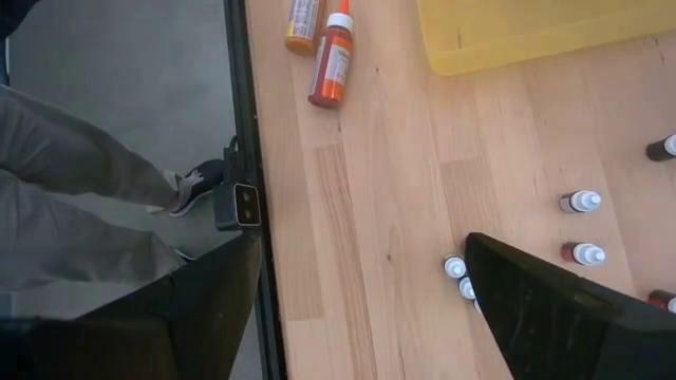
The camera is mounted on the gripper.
Am I, at my fingertips, closer than 400 millimetres to the white cap near 589,254? Write 1 for yes and 0 for no.
1
Relative to where the hand is now, is the yellow tray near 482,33 left or right?
right
The yellow tray: how far in front of the fingers, along the direction the hand points?
around 283 millimetres
